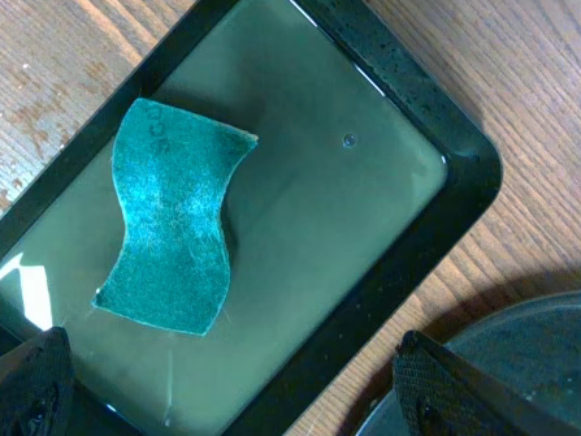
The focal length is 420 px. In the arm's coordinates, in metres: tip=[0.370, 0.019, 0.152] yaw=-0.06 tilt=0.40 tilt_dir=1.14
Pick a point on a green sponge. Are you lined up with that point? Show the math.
Green sponge: at (169, 215)
Where the gripper would land: (193, 244)
Gap right in the picture ≈ -0.013 m
Gap up in the picture ≈ 0.016 m
Picture right, in the arm's axes = (cos(yaw), sin(yaw)) = (cos(-0.06), sin(-0.06)) = (0.998, -0.060)
Picture up, in the arm's axes = (-sin(yaw), cos(yaw)) = (0.060, 0.998)
Move = gap right · picture right + gap up · picture up = -0.013 · (0.998, -0.060) + 0.016 · (0.060, 0.998) = (-0.012, 0.017) m
Goal = tip + move = (0.370, 0.019) + (-0.012, 0.017) = (0.358, 0.036) m
Distance to move = √((-0.012)² + 0.017²) = 0.021 m
Lined up (within 0.02 m)? 0.021 ≥ 0.02, so no
